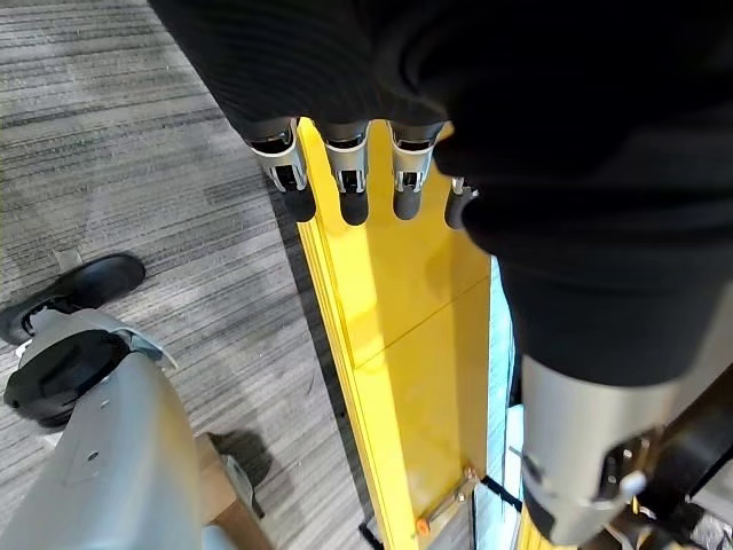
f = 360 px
**Question:** how far apart the surface at (x=345, y=512) and the surface at (x=247, y=503)
(Unit: cm) Number only.
**Answer:** 43.2

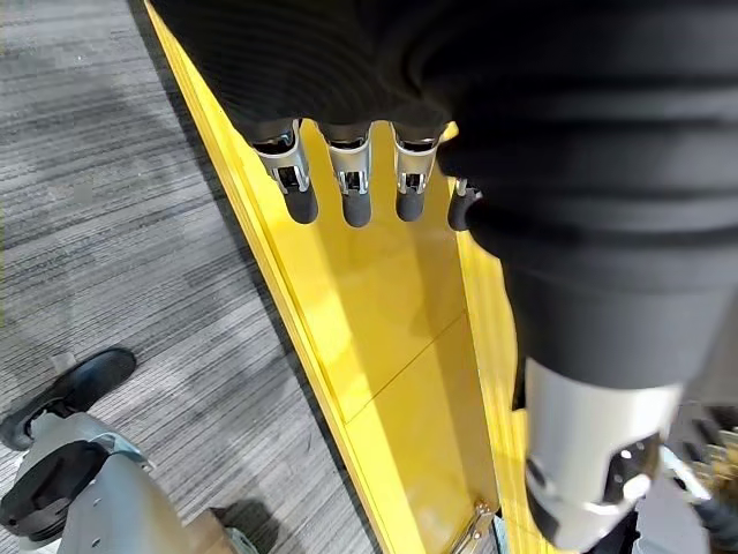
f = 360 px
**Question:** how far apart the surface at (x=554, y=381) and the surface at (x=634, y=428)
(Unit: cm) Number only.
**Answer:** 1.4

